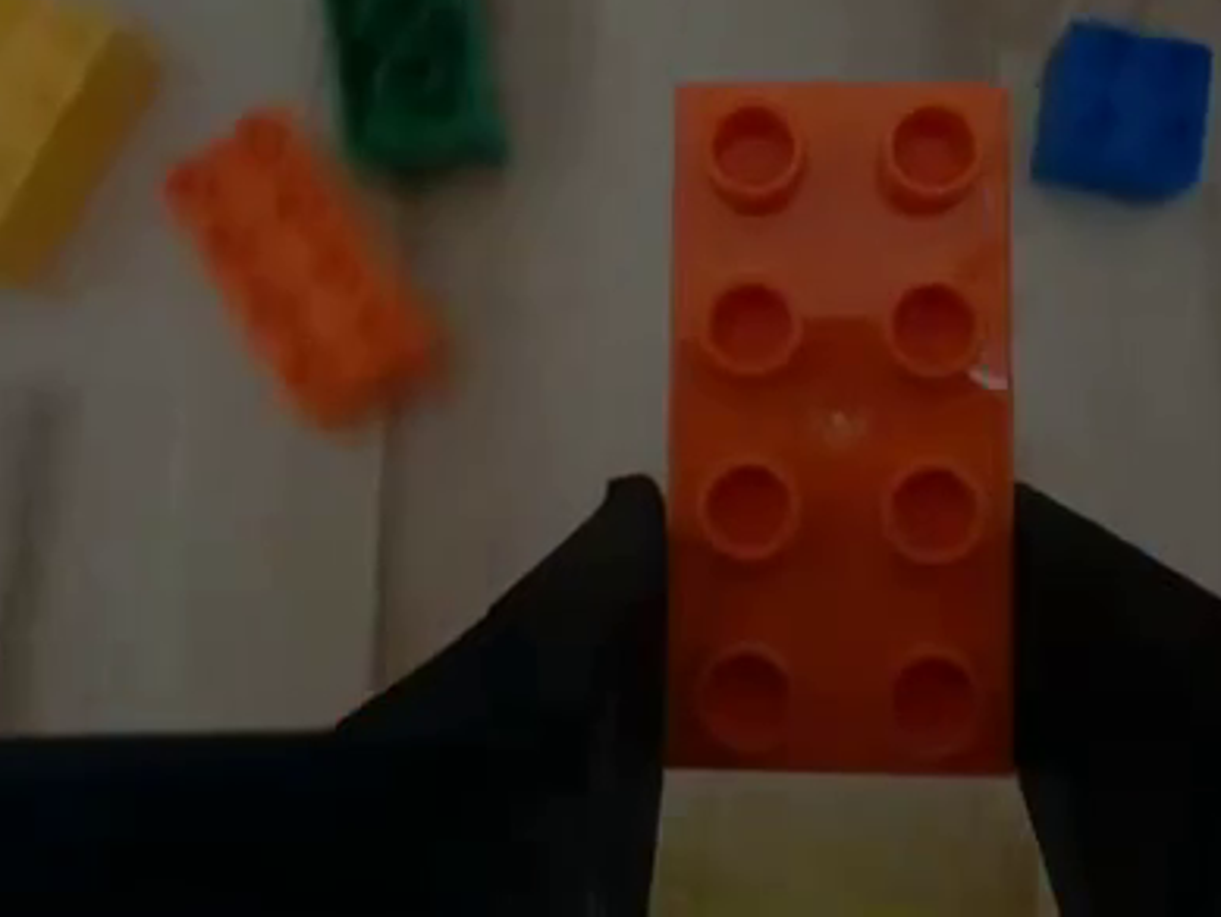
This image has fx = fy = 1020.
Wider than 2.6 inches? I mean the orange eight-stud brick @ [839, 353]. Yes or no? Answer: No.
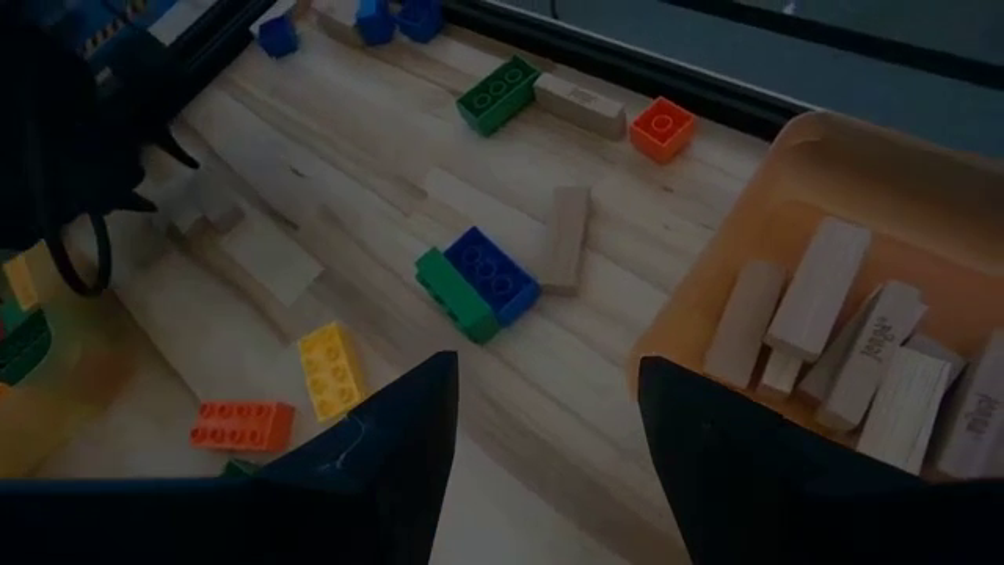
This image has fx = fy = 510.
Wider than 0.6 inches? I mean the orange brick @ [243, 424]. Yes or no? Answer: Yes.
